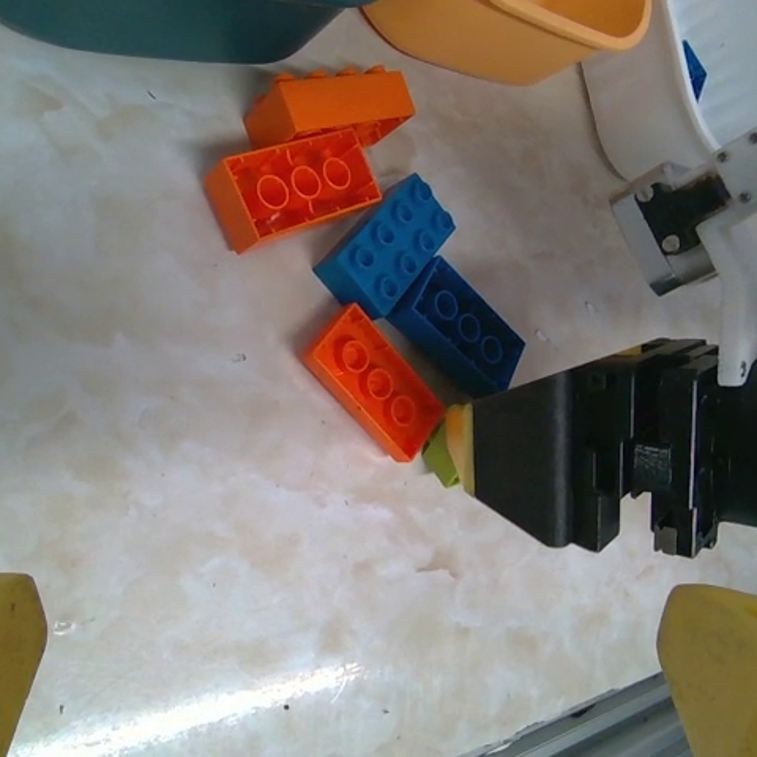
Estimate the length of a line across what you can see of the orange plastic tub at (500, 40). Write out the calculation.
Actual size: about 12.2 cm
Edge pixels: (390, 42), (637, 42)
Size in pixels = 637 - 390 = 247 px
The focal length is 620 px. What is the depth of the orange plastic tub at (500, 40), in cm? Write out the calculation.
Depth = focal length * actual size / size in pixels = 620 * 12.2 / 247 = 30.6 cm
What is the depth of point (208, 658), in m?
0.216
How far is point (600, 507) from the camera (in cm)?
19.7
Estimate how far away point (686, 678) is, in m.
0.088
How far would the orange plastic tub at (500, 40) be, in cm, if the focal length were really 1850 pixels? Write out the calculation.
Depth = focal length * actual size / size in pixels = 1850 * 12.2 / 247 = 91.4 cm
